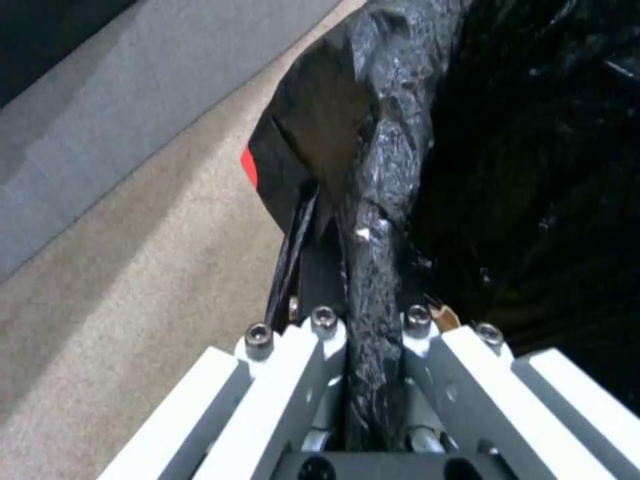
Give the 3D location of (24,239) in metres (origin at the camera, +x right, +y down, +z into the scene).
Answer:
(-0.379, 0.001, 0.414)

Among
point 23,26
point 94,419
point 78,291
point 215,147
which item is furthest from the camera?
point 215,147

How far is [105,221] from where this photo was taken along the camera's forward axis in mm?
469

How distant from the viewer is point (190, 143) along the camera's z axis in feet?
1.766

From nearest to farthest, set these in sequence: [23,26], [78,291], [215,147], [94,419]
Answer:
[23,26], [94,419], [78,291], [215,147]

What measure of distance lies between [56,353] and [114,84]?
262mm

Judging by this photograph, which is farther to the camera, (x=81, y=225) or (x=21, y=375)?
(x=81, y=225)

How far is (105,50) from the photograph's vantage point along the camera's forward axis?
383 millimetres

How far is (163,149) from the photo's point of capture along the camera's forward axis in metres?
0.527

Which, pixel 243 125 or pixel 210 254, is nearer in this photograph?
pixel 210 254

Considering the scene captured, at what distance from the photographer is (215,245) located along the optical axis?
18.42 inches

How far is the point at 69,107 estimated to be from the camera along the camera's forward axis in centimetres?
38.1

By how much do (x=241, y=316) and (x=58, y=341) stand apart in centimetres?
22.5

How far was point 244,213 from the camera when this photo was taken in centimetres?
49.4

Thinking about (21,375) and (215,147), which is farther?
(215,147)

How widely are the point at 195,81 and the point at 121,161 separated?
0.477 ft

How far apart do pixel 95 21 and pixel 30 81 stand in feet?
0.260

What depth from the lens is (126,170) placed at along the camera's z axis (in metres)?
0.490

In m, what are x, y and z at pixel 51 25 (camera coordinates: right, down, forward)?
(-0.255, -0.153, 0.307)

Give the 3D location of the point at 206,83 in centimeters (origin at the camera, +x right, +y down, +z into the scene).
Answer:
(-18.5, -19.2, 53.2)

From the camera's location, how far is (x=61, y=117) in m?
0.380

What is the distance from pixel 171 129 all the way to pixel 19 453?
1.186ft

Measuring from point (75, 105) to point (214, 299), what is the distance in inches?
9.50
